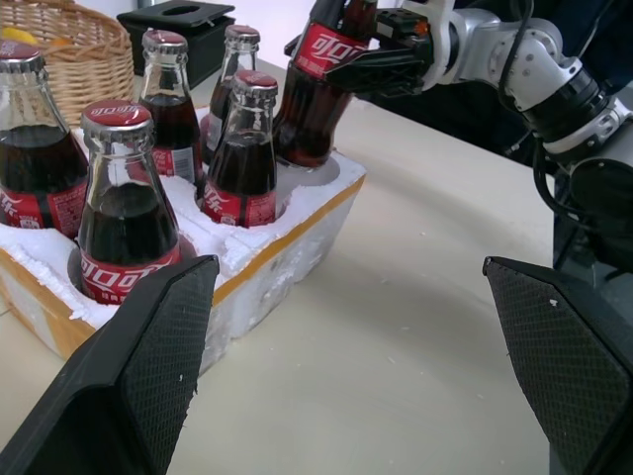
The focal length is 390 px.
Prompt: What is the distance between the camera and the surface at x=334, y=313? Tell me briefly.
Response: 34.7 centimeters or so.

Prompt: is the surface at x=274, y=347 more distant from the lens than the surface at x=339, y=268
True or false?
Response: false

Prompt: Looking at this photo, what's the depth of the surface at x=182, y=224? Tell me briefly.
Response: Around 25.3 centimeters.

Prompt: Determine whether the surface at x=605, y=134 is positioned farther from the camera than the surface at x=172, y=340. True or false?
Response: true

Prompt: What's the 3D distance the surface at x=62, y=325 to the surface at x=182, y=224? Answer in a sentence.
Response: I get 8.7 centimeters.

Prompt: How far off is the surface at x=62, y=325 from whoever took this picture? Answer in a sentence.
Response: The surface at x=62, y=325 sits about 20.6 centimeters away.

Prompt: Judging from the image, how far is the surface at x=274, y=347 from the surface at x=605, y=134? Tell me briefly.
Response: Around 31.4 centimeters, point to point.

